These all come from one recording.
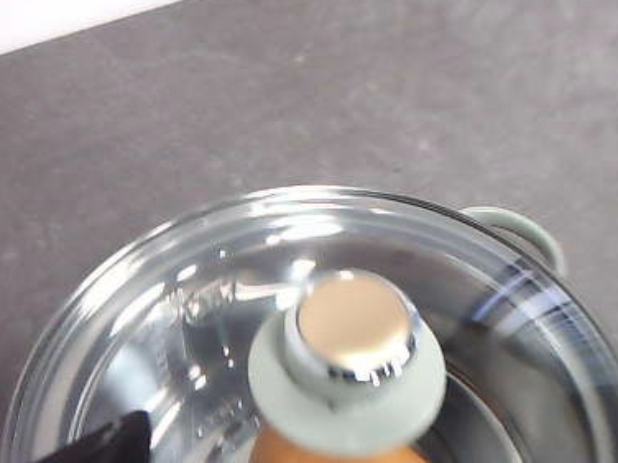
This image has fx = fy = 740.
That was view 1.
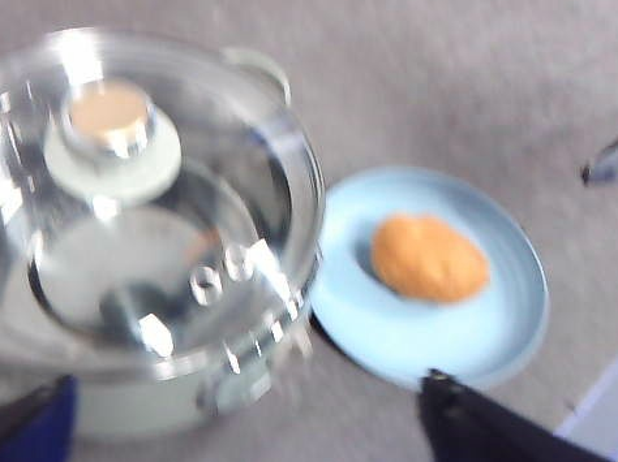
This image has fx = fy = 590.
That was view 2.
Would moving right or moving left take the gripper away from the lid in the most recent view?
Right.

